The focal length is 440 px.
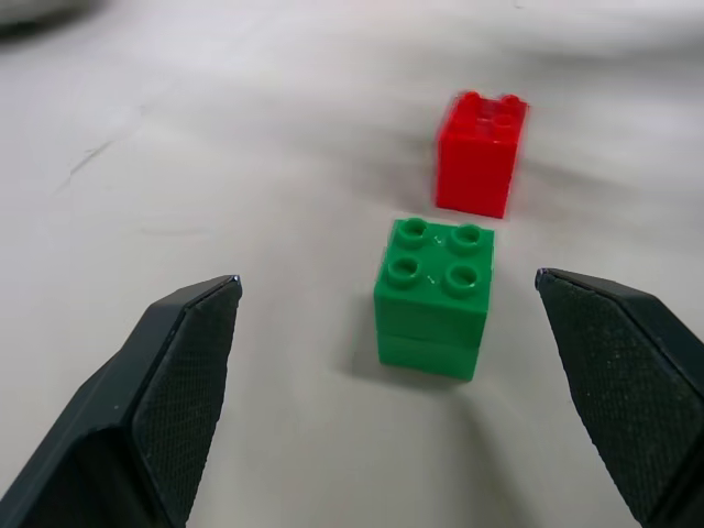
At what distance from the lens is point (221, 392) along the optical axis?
0.287 feet

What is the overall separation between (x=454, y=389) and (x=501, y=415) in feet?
0.05

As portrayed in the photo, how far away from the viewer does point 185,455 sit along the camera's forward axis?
0.07 m

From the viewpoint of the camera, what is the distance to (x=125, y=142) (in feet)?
0.76

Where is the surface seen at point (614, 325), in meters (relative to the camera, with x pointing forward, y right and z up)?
(0.073, 0.045, -0.010)

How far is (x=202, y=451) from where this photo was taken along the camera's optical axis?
0.08 metres

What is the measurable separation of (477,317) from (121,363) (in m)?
0.08

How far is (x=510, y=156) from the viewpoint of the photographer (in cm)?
16.1

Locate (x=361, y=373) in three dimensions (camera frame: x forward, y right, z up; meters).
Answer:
(0.137, 0.003, -0.034)

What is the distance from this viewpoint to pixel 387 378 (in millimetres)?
135

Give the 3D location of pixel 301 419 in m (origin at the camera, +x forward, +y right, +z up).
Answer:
(0.126, -0.015, -0.045)

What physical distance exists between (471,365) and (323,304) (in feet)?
0.18

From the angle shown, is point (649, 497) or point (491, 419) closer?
point (649, 497)

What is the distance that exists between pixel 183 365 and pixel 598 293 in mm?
74

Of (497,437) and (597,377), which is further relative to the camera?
(497,437)

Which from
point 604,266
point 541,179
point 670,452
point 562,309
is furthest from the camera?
point 541,179

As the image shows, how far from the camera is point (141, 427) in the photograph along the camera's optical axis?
57mm

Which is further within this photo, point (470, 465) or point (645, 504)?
point (470, 465)

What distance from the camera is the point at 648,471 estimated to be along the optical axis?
65 mm

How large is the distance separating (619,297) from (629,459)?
0.086 ft

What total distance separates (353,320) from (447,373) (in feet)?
0.12

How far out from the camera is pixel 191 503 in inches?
2.77

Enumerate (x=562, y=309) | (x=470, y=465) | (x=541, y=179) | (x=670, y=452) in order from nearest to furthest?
(x=670, y=452)
(x=562, y=309)
(x=470, y=465)
(x=541, y=179)
